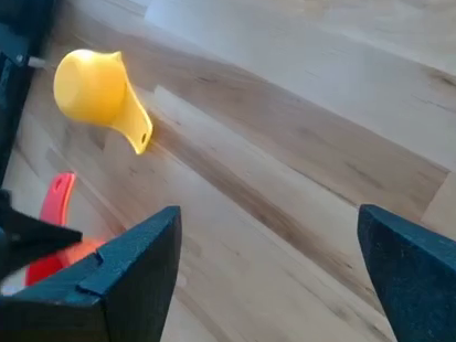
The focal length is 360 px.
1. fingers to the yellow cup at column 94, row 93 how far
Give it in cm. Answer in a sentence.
The yellow cup at column 94, row 93 lies roughly 26.3 centimeters from the fingertips.
